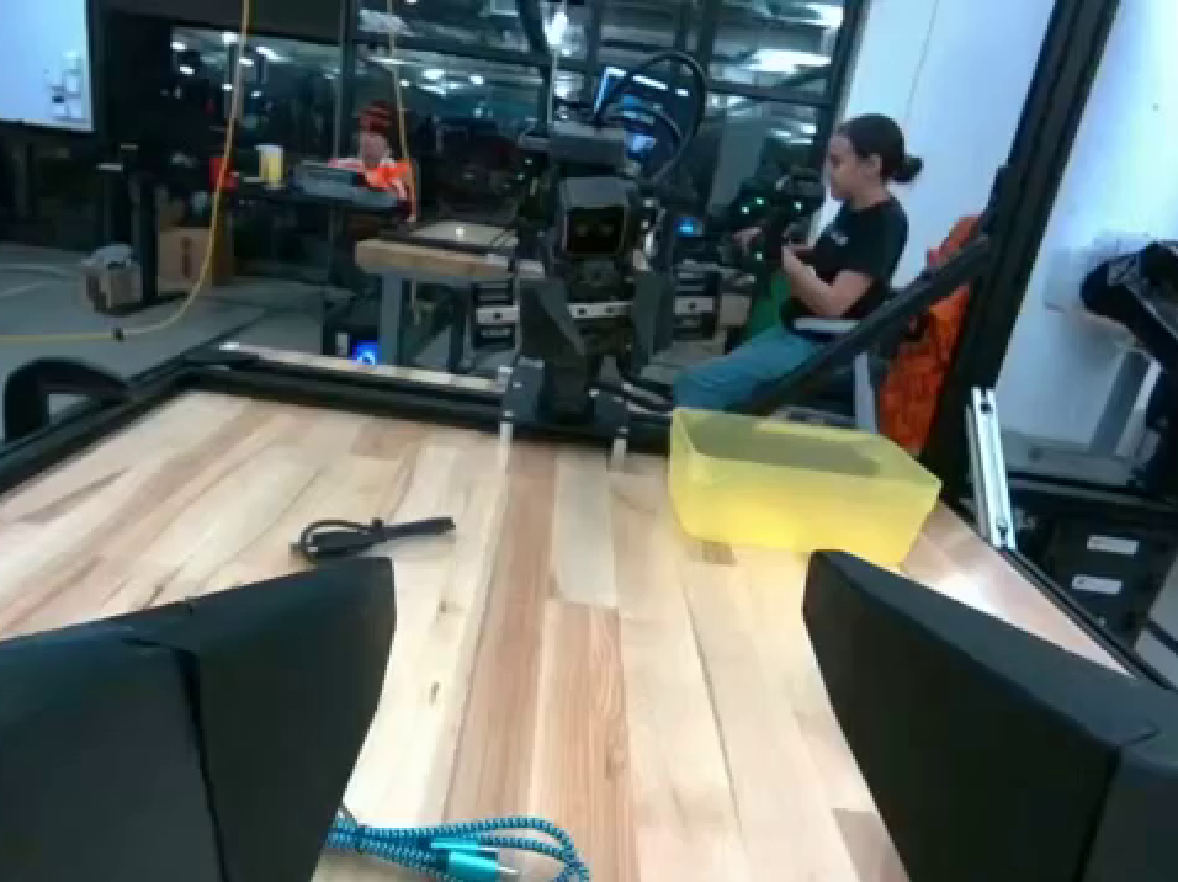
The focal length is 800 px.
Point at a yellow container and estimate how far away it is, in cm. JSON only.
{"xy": [779, 484], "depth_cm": 58.0}
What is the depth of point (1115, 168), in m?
3.512
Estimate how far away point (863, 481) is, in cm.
57.5
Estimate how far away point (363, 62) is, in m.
4.326
